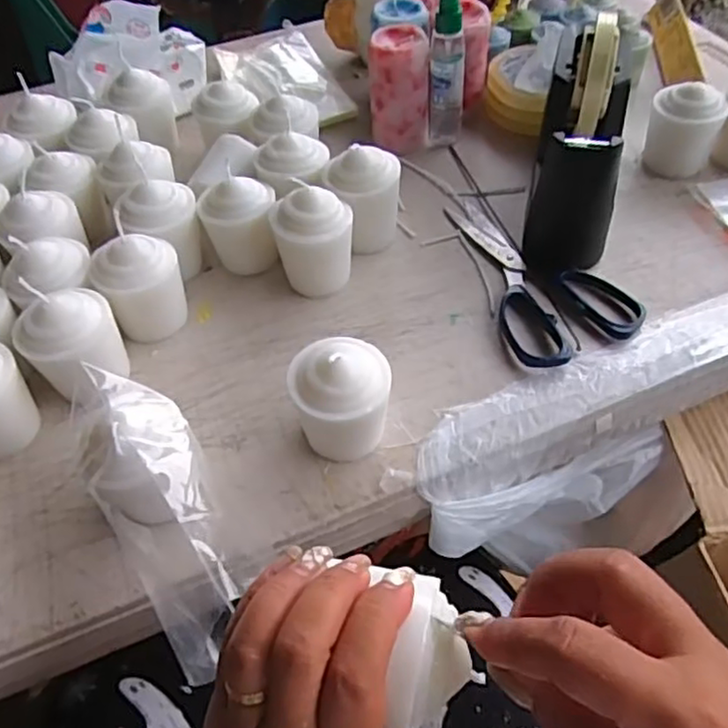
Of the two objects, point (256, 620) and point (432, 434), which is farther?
point (432, 434)

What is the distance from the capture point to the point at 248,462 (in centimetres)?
39.8

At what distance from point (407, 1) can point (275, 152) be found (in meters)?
0.215

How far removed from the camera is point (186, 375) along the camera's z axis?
440 millimetres

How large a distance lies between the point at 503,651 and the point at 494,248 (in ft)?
1.144

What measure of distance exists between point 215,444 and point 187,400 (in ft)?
0.135

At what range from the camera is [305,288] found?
481 millimetres

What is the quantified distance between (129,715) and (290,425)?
253 millimetres

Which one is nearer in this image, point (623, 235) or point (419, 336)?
point (419, 336)

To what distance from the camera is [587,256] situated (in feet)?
1.578

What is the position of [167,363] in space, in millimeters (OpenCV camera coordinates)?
(-136, 0, 449)

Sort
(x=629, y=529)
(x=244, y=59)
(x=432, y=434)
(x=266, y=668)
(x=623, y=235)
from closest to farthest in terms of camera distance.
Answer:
(x=266, y=668) → (x=432, y=434) → (x=623, y=235) → (x=629, y=529) → (x=244, y=59)

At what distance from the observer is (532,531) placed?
0.470 metres

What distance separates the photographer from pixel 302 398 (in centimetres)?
35.7

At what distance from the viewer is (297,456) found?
0.397 m

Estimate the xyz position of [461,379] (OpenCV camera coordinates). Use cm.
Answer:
(6.4, 1.0, 42.8)

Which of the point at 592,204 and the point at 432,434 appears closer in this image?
the point at 432,434

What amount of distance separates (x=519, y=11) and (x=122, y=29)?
39.2cm

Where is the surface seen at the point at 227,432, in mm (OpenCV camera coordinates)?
(-86, 43, 411)

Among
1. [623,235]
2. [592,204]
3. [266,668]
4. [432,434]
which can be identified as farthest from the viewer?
[623,235]

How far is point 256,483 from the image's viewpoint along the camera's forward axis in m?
0.389

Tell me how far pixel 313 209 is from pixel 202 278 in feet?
0.385

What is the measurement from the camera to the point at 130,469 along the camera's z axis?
32.7 cm
